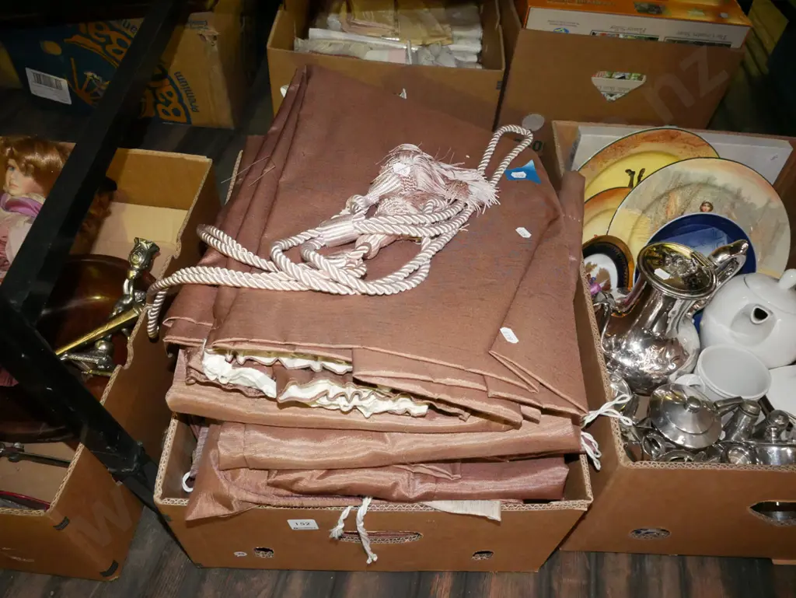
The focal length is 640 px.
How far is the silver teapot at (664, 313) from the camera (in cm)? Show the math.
Endpoints: (719, 247), (648, 394)
Real size ≈ 21.8 cm
Size in the image = √((719 − 648)² + (394 − 247)²) = 163 px
Depth = focal length × real size ÷ size in the image = 640 × 21.8 ÷ 163 = 85.6 cm
